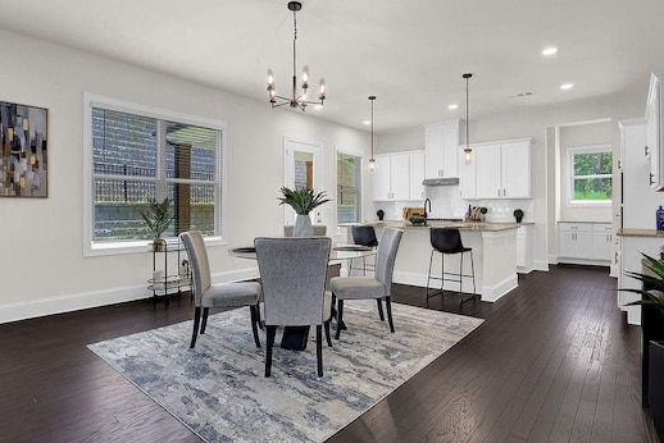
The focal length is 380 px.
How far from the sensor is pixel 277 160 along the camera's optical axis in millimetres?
6566

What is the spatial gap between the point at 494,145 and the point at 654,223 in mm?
3052

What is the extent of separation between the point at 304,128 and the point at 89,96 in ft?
11.6

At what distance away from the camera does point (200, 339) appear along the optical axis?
338 centimetres

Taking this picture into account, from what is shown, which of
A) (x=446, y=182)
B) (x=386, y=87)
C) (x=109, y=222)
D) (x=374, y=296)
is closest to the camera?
(x=374, y=296)

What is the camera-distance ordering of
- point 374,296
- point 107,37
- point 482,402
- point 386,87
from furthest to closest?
point 386,87 > point 107,37 > point 374,296 > point 482,402

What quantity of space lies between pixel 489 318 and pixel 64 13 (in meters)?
5.03

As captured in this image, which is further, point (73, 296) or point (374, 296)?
point (73, 296)

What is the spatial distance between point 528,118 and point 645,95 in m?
1.69

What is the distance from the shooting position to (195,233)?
328 cm

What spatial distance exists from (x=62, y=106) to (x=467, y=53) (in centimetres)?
456

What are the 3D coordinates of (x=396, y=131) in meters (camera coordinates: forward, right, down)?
(8.73, 1.51, -2.10)

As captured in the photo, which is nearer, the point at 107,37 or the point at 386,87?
the point at 107,37

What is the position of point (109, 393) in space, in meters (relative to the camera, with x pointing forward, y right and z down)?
(2.47, -1.39, 1.08)

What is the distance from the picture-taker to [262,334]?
3.51 m

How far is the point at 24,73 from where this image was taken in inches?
158

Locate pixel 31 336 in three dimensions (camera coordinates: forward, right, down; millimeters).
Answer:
(3554, -2688, 1025)

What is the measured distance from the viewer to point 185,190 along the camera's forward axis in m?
5.43

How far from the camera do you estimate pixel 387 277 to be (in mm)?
3437

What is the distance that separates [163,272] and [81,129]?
1.93 meters

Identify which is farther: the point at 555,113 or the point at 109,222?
the point at 555,113

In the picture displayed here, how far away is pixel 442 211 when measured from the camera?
26.2 ft

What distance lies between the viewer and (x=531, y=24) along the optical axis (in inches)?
141
